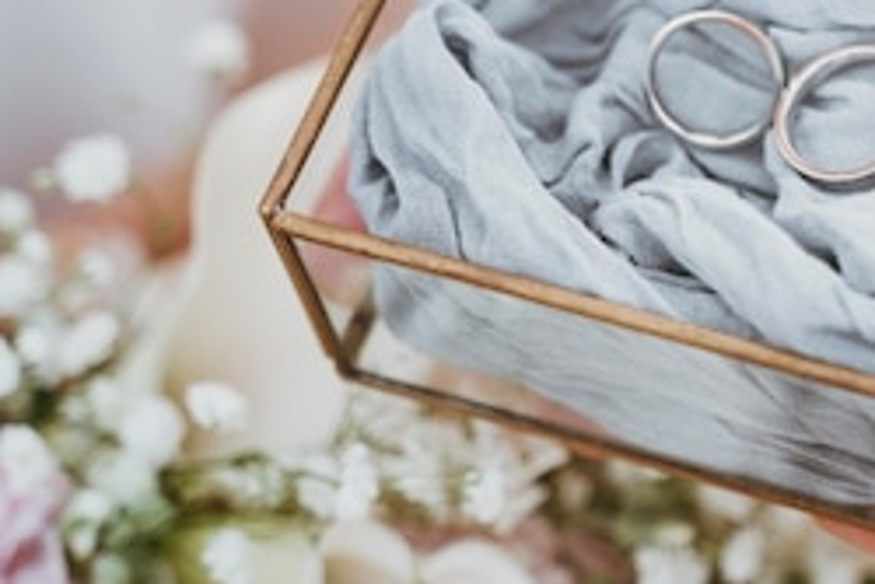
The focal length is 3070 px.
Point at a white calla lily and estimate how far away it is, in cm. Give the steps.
Position in the image: (246, 285)
Endpoints: (239, 96), (250, 445)
Size in pixels = √((250 − 239)² + (445 − 96)²) = 349 px
Physical size ≈ 5.0 cm
Depth = focal length × physical size / size in pixels = 3070 × 5.0 / 349 = 44.0 cm
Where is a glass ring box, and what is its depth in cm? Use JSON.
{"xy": [841, 47], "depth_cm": 39.6}
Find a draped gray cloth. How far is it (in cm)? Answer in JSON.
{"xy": [743, 222], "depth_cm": 36.6}
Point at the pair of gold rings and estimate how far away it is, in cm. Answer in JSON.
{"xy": [789, 96], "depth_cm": 39.0}
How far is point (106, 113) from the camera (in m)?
0.57
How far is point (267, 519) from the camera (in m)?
0.41
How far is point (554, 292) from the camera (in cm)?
36.2
